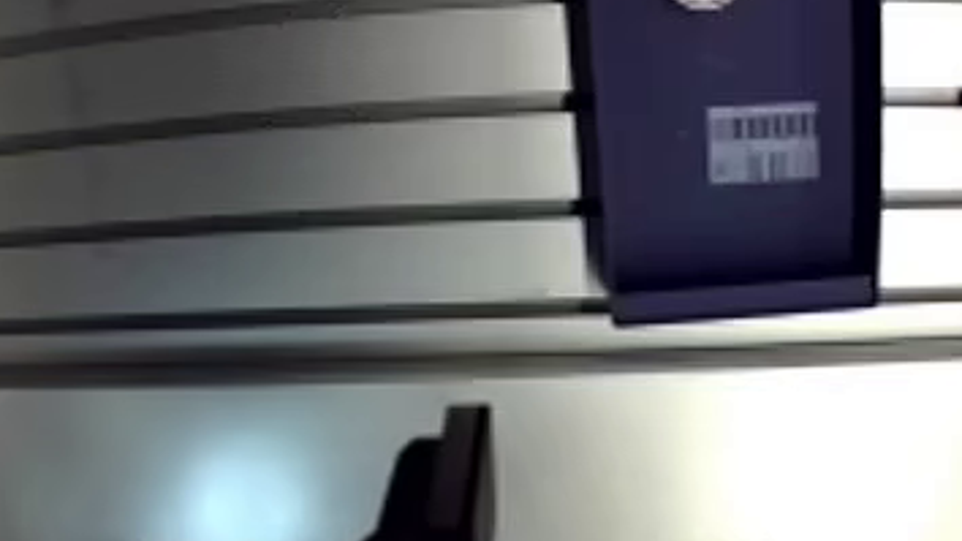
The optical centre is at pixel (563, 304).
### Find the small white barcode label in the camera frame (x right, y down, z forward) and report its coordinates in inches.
(3.6, -2.9, 18.2)

